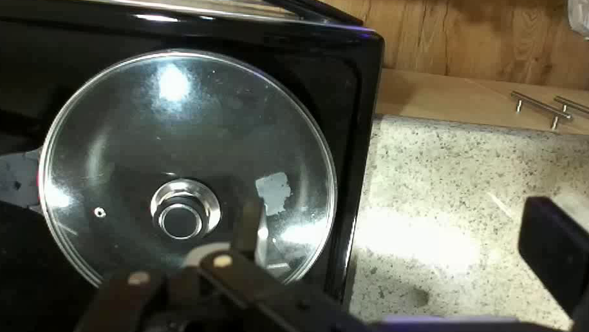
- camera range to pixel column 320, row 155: 17.2 in
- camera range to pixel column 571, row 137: 23.1 in
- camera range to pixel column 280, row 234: 18.3 in
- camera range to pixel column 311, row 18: 19.0 in
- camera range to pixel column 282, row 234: 18.3 in
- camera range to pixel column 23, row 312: 21.9 in
